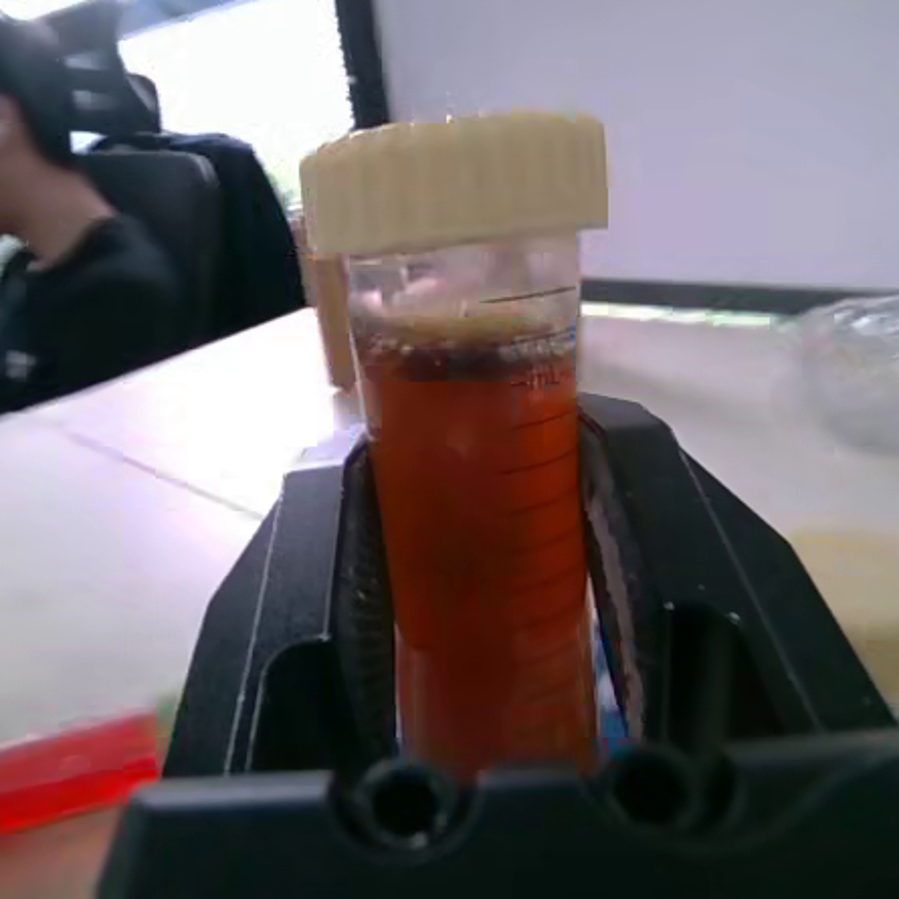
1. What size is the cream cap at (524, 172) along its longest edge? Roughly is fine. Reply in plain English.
Approximately 3cm.
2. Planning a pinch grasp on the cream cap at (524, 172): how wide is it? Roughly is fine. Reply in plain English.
I'd put it at 1cm.
